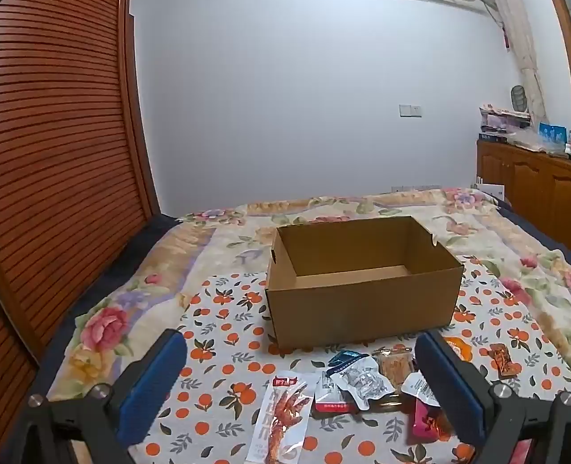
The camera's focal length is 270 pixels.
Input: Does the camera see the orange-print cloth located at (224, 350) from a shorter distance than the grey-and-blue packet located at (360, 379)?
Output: no
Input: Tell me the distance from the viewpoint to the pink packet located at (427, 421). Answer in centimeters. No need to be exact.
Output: ~24 centimeters
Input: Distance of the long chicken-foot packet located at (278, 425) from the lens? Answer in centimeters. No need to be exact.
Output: ~28 centimeters
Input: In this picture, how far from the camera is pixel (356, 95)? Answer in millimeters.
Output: ~1711 millimeters
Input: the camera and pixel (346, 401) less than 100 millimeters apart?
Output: no
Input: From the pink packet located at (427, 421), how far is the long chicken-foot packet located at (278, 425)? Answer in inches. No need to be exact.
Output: ~7 inches
